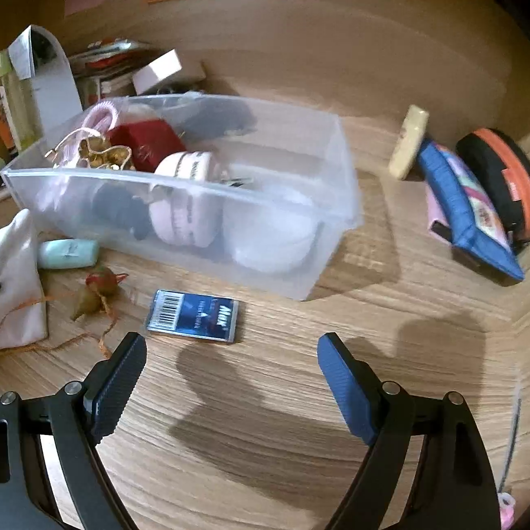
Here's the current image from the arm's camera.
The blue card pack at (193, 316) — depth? 14.1 centimetres.
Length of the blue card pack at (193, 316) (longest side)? 5.2 centimetres.
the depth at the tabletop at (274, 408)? 11.6 centimetres.
